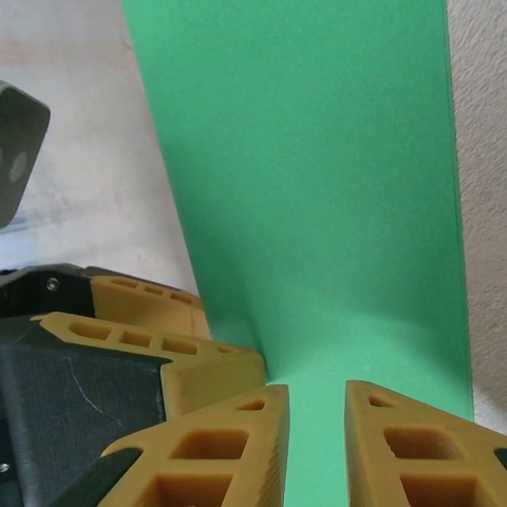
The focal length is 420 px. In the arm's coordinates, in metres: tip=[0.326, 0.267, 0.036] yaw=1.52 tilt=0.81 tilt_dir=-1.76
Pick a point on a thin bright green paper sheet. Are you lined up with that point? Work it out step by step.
Thin bright green paper sheet: pixel (304, 113)
Where the gripper would land if lowered straight down: (384, 357)
Error right in the image ≈ -0.026 m
Error up in the image ≈ 0.061 m
Image right, in the arm's axes = (cos(yaw), sin(yaw)) = (cos(1.52), sin(1.52)) = (0.051, 0.999)
Image up, in the arm's axes = (-sin(yaw), cos(yaw)) = (-0.999, 0.051)
Move = error right · image right + error up · image up = -0.026 · (0.051, 0.999) + 0.061 · (-0.999, 0.051) = (-0.062, -0.023) m
Goal = tip + move = (0.326, 0.267) + (-0.062, -0.023) = (0.264, 0.244) m
Length of the move = √((-0.062)² + (-0.023)²) = 0.066 m
Lined up (within 0.02 m)? 0.066 ≥ 0.02, so no
